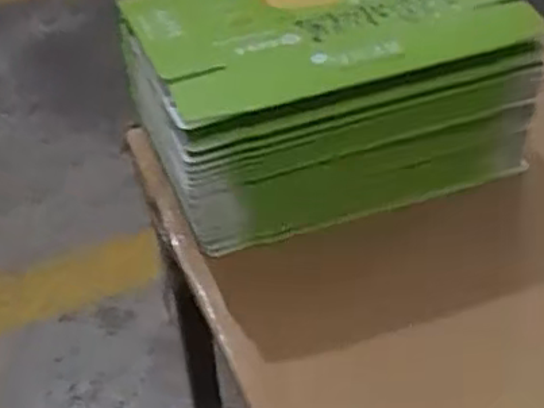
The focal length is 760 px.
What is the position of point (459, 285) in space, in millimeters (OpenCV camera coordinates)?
(186, 81, 745)

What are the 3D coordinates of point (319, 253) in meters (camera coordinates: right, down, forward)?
(0.042, 0.044, 0.671)

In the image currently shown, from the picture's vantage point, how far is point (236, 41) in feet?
1.754

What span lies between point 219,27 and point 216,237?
157 mm

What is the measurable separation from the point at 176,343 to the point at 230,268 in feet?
2.130

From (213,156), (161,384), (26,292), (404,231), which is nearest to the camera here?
(213,156)

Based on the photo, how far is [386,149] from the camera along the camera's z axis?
559 mm

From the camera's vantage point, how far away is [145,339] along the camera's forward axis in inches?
52.50

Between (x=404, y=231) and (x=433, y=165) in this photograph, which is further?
(x=404, y=231)

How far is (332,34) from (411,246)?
23.1 cm

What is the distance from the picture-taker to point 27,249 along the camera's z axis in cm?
157.5

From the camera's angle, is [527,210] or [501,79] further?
[527,210]

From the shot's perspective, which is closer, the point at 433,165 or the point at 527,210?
the point at 433,165

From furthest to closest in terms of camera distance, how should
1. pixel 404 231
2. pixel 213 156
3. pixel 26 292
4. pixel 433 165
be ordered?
pixel 26 292 → pixel 404 231 → pixel 433 165 → pixel 213 156

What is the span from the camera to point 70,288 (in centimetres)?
153.1

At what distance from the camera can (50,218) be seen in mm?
1576

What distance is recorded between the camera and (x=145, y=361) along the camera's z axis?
1305mm

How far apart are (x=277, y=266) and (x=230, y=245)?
122 mm

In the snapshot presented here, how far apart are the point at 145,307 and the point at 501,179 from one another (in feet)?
2.871

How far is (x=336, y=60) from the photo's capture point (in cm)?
52.2

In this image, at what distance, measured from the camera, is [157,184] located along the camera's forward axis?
2.076ft

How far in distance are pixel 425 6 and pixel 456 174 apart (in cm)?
13.7

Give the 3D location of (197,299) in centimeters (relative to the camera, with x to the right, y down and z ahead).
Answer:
(-5.4, 6.9, 55.5)
